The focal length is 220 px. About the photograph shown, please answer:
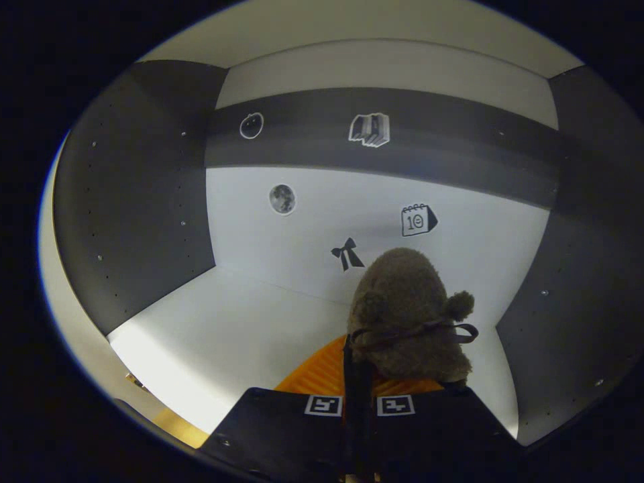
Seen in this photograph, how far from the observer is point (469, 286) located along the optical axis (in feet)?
0.70

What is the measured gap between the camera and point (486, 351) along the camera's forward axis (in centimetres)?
17.8

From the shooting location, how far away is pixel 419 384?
0.237 feet

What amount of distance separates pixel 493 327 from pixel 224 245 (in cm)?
45.6

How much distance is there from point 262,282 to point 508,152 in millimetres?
400

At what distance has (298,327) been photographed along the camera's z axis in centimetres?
25.2

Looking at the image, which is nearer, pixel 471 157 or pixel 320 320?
pixel 471 157

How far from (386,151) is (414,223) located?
0.09 m

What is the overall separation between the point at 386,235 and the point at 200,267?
12.65 inches

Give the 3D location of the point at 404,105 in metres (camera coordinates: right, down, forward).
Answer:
(0.081, -0.171, 0.177)

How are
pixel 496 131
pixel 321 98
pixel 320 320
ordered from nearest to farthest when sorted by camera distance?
pixel 496 131, pixel 321 98, pixel 320 320

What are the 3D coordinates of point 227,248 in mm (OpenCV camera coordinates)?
(-163, 13, 343)

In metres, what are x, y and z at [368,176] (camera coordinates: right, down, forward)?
(0.049, -0.081, 0.220)

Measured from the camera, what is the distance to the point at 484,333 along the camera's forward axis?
0.21m

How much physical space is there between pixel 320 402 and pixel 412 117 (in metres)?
0.27

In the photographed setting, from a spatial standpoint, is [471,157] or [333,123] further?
[333,123]

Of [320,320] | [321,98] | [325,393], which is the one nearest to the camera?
[325,393]

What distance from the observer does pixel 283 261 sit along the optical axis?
0.995ft

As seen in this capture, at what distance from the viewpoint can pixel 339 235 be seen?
0.26 m

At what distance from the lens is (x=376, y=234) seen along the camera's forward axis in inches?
9.39

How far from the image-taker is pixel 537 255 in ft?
0.52

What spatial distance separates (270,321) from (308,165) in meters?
0.23

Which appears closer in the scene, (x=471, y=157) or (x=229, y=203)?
(x=471, y=157)
